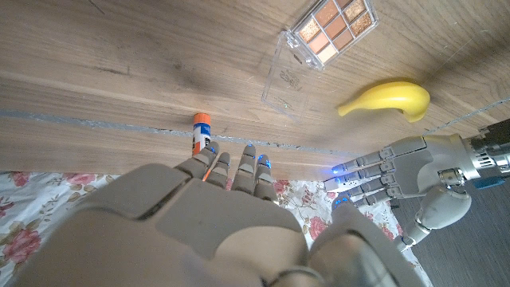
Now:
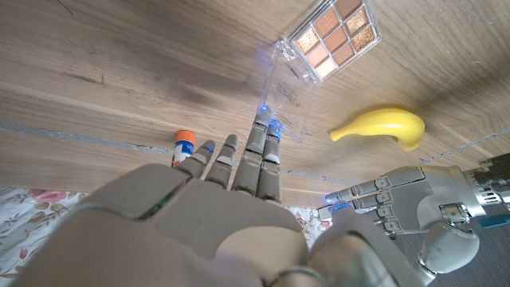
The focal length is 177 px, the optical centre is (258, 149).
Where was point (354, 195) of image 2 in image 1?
[359, 166]
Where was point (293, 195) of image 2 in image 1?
[301, 169]
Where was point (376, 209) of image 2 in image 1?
[379, 177]
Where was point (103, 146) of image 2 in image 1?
[127, 131]
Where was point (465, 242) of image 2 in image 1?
[459, 202]
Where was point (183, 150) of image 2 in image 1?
[202, 131]
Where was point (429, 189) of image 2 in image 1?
[429, 157]
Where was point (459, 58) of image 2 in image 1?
[466, 28]
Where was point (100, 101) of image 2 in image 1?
[126, 91]
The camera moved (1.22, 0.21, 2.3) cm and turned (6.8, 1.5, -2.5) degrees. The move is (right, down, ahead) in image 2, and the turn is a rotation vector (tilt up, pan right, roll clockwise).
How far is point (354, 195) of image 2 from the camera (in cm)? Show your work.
Match in image 1: (359, 166)
Lens distortion: small
Without the rotation = (359, 166) rotated by (-6.8, -1.5, 2.5) degrees = (354, 191)
Shift in y = 191 - 195 = -4 px, too small to triangulate
Estimated depth ~ 32.5 cm
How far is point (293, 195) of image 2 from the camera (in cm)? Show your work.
Match in image 1: (301, 169)
Lens distortion: small
Without the rotation = (301, 169) rotated by (-6.8, -1.5, 2.5) degrees = (296, 192)
Shift in x = 296 - 293 = 3 px, too small to triangulate
Estimated depth ~ 58.5 cm
